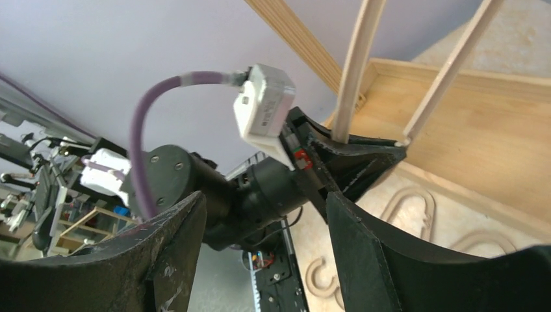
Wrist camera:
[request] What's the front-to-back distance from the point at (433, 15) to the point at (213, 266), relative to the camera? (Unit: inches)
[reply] 4.7 inches.
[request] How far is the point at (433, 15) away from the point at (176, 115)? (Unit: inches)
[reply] I get 27.1 inches.
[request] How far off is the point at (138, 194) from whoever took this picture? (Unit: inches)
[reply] Looks like 7.4 inches.
